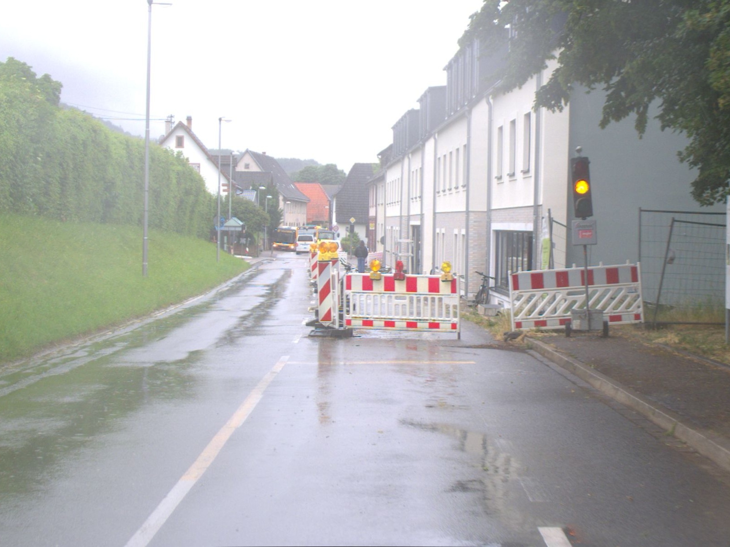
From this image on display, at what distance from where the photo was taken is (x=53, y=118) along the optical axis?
44.3 metres

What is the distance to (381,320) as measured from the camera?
2664cm

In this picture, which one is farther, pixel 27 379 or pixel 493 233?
pixel 493 233

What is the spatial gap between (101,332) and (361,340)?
180 inches

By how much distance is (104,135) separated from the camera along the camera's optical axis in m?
51.9

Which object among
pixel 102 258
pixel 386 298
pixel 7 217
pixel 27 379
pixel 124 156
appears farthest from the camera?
pixel 124 156

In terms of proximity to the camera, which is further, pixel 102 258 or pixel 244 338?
pixel 102 258

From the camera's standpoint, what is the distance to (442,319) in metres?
26.2

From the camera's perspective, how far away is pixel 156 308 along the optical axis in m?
34.7

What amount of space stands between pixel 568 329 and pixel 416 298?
277 cm

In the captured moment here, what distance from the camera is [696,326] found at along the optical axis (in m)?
25.2

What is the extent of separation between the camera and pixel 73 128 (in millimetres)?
46703

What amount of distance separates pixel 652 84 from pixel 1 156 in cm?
1814

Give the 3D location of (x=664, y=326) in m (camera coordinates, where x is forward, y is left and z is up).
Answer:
(24.87, -4.75, -0.83)

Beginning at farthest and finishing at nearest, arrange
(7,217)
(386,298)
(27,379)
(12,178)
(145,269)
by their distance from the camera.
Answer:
(145,269), (12,178), (7,217), (386,298), (27,379)

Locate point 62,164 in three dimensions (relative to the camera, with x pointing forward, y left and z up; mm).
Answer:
(46540, 9022, 3244)

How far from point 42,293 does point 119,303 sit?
16.2 ft

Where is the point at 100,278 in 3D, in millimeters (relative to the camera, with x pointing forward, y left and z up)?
(33598, 5704, -109)

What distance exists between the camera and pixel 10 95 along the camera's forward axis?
38.2 meters

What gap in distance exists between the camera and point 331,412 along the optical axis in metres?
26.9

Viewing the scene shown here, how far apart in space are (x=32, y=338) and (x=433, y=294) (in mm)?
7268

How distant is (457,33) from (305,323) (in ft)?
18.1
